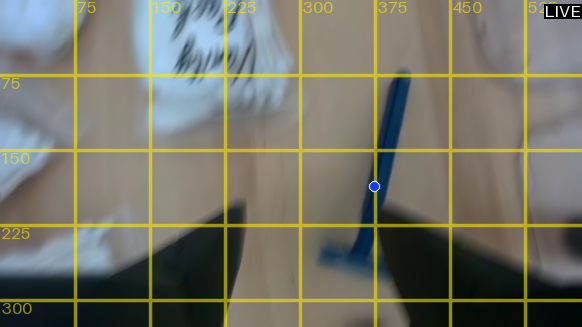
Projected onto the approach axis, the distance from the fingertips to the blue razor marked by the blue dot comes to 2 inches.
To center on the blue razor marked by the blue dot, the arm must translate right.
